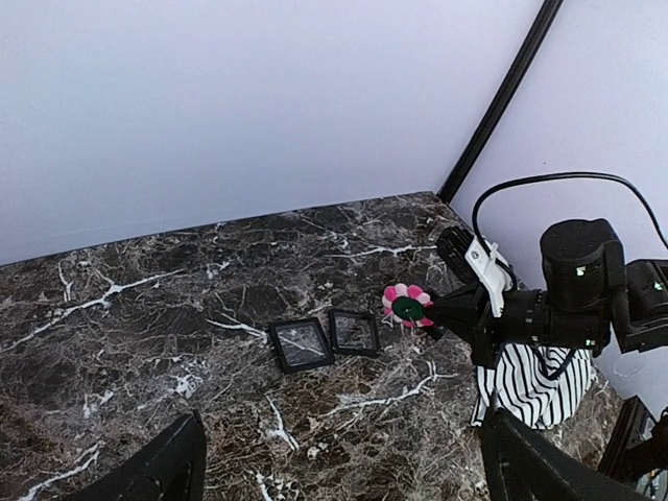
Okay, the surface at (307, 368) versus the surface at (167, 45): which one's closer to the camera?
The surface at (167, 45)

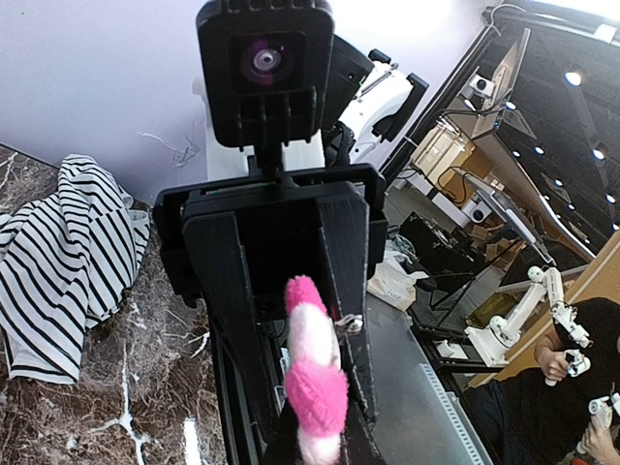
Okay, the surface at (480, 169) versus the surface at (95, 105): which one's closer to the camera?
The surface at (95, 105)

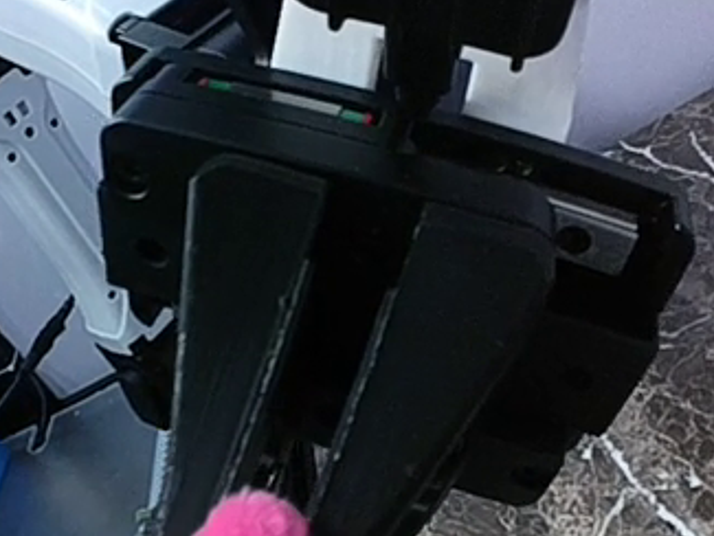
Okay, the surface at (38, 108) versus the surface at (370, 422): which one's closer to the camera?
The surface at (370, 422)

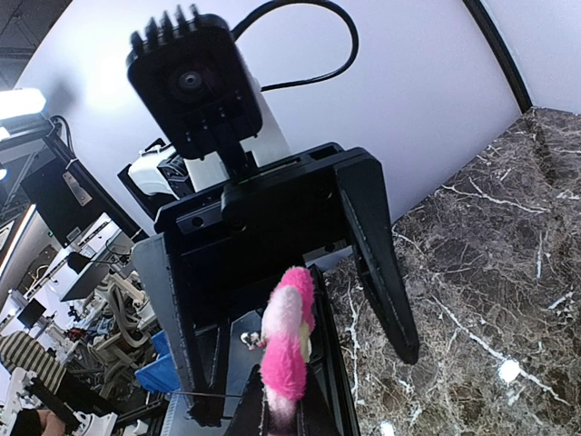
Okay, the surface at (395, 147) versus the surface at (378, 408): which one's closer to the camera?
The surface at (378, 408)

